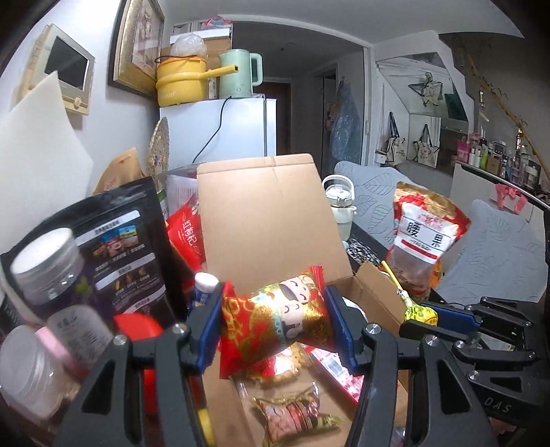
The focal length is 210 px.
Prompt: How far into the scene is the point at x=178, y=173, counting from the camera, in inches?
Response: 16.7 inches

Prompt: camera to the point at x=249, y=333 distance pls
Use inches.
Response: 3.3 inches

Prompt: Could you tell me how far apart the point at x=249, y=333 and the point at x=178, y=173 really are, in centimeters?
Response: 43.4 centimeters

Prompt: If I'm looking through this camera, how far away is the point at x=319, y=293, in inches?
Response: 4.1 inches

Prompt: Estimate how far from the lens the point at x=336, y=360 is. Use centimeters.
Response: 23.8 centimeters

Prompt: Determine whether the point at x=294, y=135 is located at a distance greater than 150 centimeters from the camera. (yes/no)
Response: Yes

